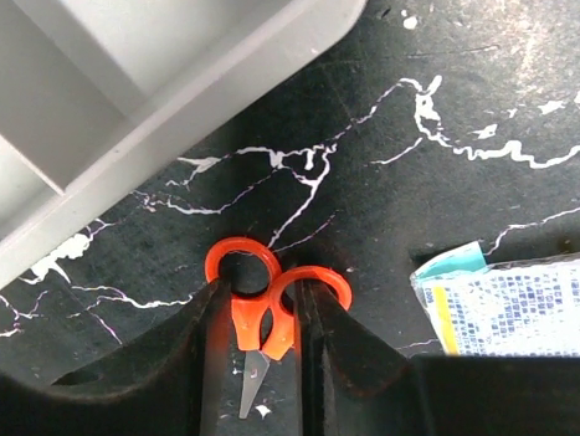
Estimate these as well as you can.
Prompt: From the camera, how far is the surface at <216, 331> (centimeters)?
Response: 11.1 centimeters

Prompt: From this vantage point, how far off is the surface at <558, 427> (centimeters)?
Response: 3.1 centimeters

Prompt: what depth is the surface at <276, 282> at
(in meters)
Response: 0.146 meters

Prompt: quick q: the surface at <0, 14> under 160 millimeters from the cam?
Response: yes

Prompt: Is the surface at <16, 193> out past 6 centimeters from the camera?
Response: yes

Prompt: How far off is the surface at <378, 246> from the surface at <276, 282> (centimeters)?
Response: 3.2 centimeters

